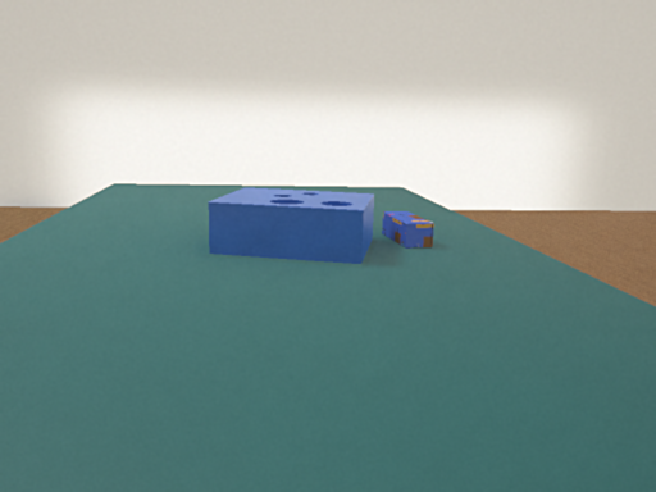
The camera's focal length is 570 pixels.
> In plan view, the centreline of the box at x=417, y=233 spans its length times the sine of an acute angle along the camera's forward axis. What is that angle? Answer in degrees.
76
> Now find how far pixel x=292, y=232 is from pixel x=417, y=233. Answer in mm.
131
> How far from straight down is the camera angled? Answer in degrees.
77
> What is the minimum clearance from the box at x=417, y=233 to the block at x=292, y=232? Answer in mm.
18
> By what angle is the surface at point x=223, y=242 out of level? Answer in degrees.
90
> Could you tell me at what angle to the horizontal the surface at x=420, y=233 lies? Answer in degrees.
90
